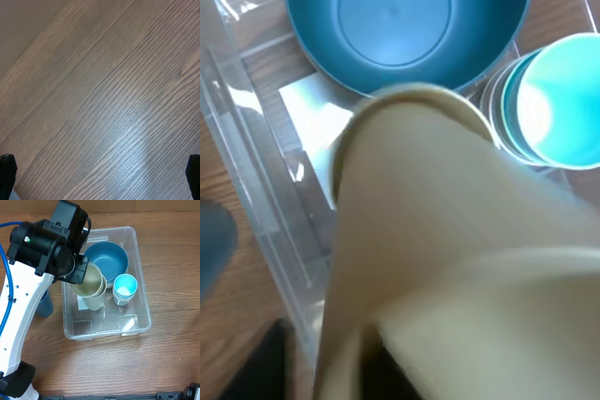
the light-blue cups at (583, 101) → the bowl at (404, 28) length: 152 millimeters
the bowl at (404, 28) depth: 346 millimeters
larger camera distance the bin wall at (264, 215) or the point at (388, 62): The point at (388, 62)
